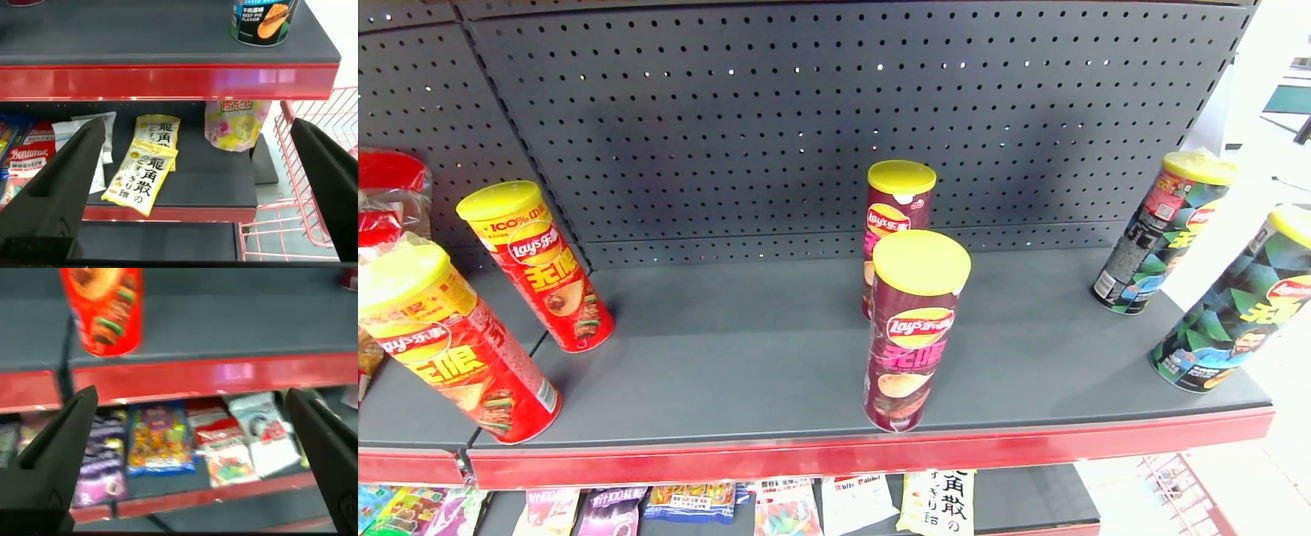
Under 50 centimetres from the camera, the red can at pixel (104, 305)? Write 1 for yes and 0 for no. -> 1
Which is the more faraway one, the spot at pixel (318, 368) or the spot at pixel (15, 407)? Tell me briefly. -> The spot at pixel (318, 368) is further away.
Range to the spot at pixel (282, 479)? I need it in cm. Tell me briefly. -> The depth is 62.7 centimetres.
In terms of depth, which comes first from the camera: the spot at pixel (258, 320) or the spot at pixel (133, 382)? Tell me briefly. -> I'd say the spot at pixel (133, 382).
Please report the distance between the lens and the spot at pixel (33, 504). I need it in cm. Tell me briefly. -> It's roughly 6.5 centimetres from the lens.
Need depth of the spot at pixel (144, 369) from the camera. I need it in cm. Tell me briefly. -> Maybe 24.4 centimetres.
I'm wondering how far the red can at pixel (104, 305) is from the spot at pixel (282, 479). I need it in cm. Tell me briefly. -> I get 60.5 centimetres.
